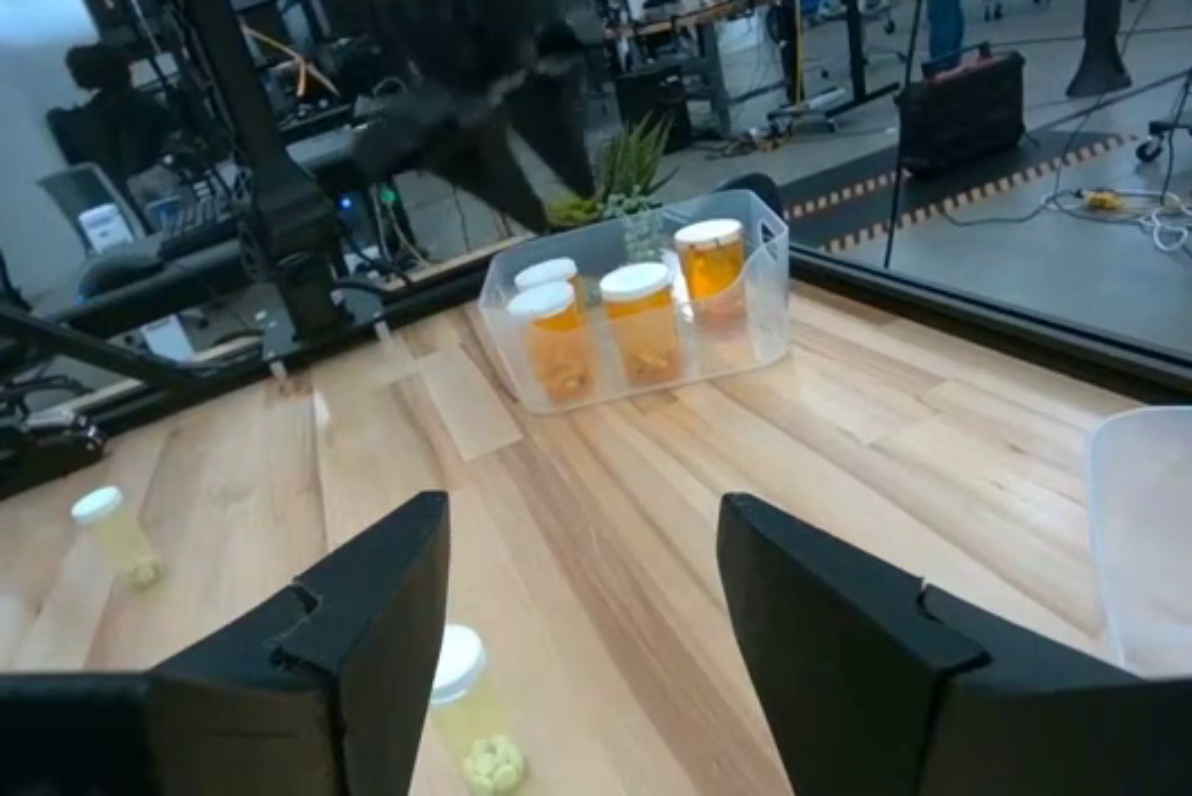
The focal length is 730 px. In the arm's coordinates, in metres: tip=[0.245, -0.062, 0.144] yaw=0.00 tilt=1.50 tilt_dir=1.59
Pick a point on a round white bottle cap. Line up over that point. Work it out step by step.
Round white bottle cap: at (557, 269)
Going straight down, the gripper lands: below the picture
Gap right in the picture ~ -0.010 m
Gap up in the picture ~ 0.425 m
Picture right, in the arm's axes = (cos(yaw), sin(yaw)) = (cos(0.00), sin(0.00)) = (1.000, 0.000)
Picture up, in the arm's axes = (-sin(yaw), cos(yaw)) = (0.000, 1.000)
Move = gap right * picture right + gap up * picture up = -0.010 * (1.000, 0.000) + 0.425 * (0.000, 1.000) = (-0.010, 0.425) m
Goal = tip + move = (0.245, -0.062) + (-0.010, 0.425) = (0.235, 0.363) m
Distance to move = sqrt((-0.010)**2 + 0.425**2) = 0.425 m
Lined up before moving (within 0.02 m)? 0.425 >= 0.02, so no
